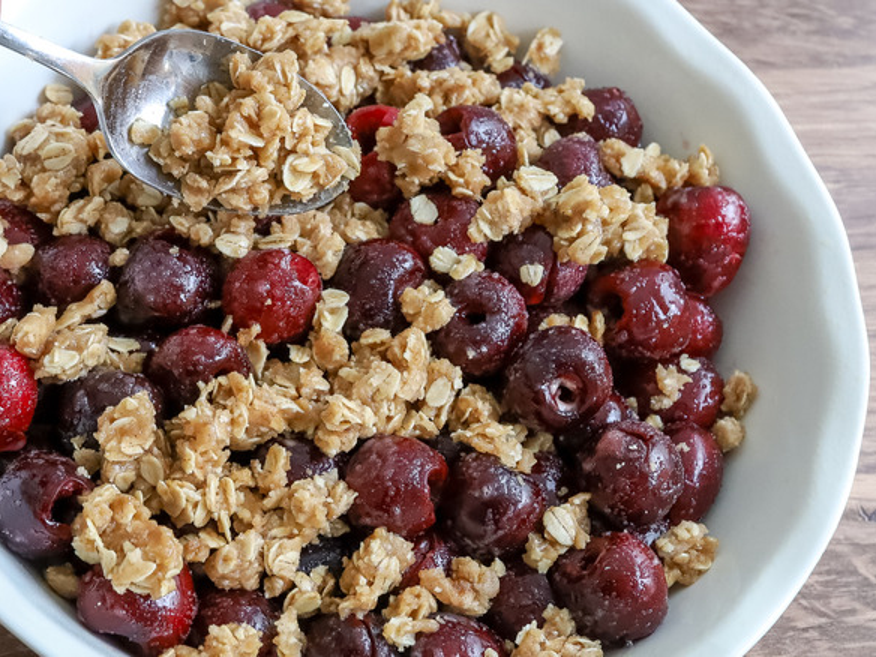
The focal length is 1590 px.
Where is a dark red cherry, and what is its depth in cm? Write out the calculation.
Location: (612, 588)
Opposite edges: (557, 560), (663, 615)
Size in the image = sqrt((663 - 557)^2 + (615 - 560)^2) = 119 px
Real size ≈ 2.4 cm
Depth = focal length * real size / size in the image = 1590 * 2.4 / 119 = 32.1 cm
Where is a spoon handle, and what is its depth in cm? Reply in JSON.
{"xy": [48, 54], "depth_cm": 33.4}
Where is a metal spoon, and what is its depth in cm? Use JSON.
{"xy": [155, 93], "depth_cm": 35.2}
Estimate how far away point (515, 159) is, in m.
0.358
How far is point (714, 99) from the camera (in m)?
0.362
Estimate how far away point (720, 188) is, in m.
0.355
